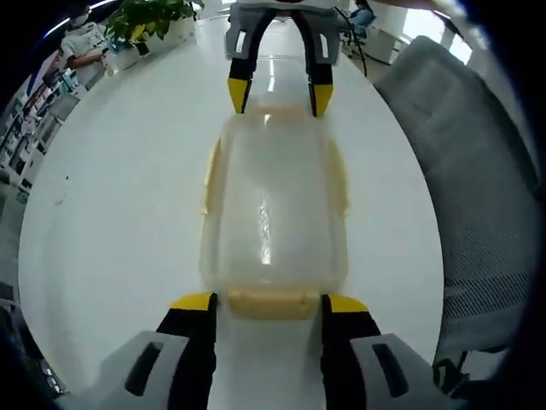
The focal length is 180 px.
estimated 3D distance, the round white table at (119, 222) to the spot at (188, 169) = 3.9 in
camera depth of the spot at (305, 184) = 6.1 in
the spot at (207, 313)/the spot at (148, 164) closer to camera = The spot at (207, 313)
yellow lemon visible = NO
